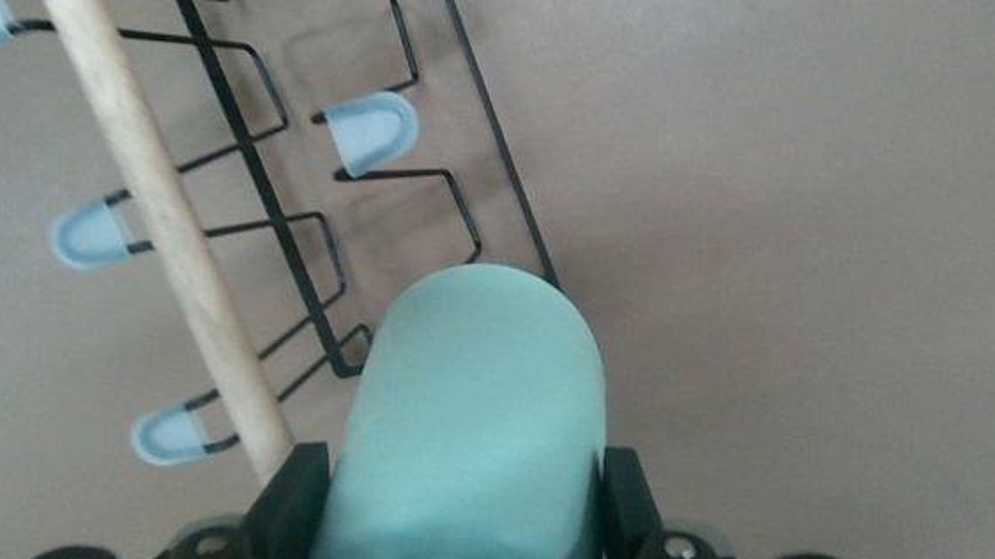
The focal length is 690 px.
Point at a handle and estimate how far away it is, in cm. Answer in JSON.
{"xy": [121, 138], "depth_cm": 17.9}
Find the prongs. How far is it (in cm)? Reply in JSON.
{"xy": [368, 135], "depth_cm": 20.0}
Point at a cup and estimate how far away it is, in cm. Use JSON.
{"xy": [467, 437], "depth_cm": 13.9}
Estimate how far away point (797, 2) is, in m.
0.309
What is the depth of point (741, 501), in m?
0.367
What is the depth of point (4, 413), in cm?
43.0
